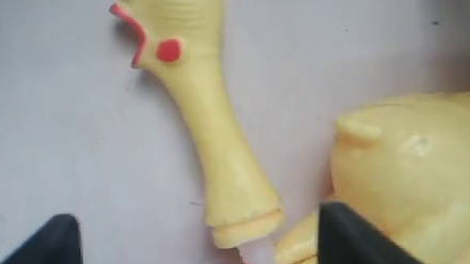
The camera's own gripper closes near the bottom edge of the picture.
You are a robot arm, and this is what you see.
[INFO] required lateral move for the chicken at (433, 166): right
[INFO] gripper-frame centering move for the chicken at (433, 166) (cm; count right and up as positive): (10.6, -3.4)
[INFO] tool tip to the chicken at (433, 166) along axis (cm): 11.0
